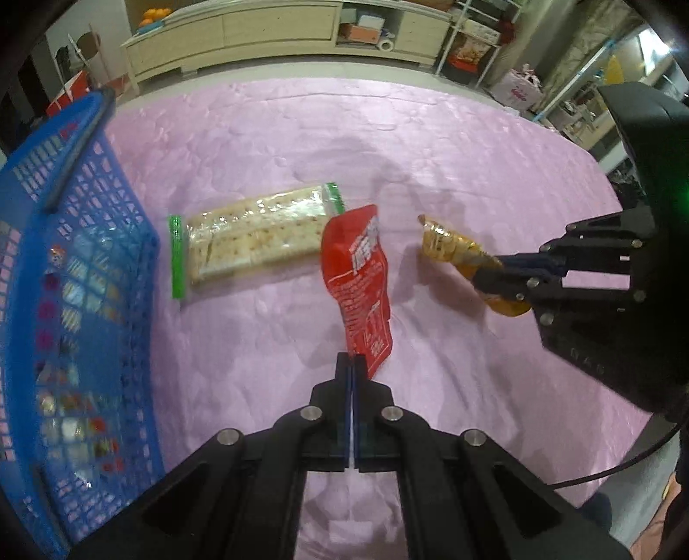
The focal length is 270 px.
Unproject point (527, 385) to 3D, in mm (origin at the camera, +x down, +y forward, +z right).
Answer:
(92, 182, 162)

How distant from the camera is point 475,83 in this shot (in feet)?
3.89

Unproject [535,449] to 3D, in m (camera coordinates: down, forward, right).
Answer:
(0.155, 0.160, 0.177)

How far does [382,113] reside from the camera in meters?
0.27

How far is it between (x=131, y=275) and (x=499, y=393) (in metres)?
0.29

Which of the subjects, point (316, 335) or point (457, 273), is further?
point (457, 273)

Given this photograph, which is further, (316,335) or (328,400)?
(316,335)

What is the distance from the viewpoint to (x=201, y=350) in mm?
162

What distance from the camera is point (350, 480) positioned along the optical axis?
0.472 ft

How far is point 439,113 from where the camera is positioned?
0.29m

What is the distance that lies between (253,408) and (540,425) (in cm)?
24.7

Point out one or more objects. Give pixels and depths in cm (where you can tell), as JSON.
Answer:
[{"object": "red snack pouch", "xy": [360, 276], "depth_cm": 11.6}, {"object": "pink cloth", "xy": [432, 142], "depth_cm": 26.4}, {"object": "low cream cabinet", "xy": [280, 32]}, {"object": "blue basket", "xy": [98, 268]}]

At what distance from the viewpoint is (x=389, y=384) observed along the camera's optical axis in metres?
0.17

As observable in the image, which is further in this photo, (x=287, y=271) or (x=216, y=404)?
(x=287, y=271)

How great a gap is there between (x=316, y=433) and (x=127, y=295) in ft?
0.51

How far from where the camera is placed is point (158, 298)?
0.554 feet

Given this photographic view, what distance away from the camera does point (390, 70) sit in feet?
3.65

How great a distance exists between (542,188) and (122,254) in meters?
0.46
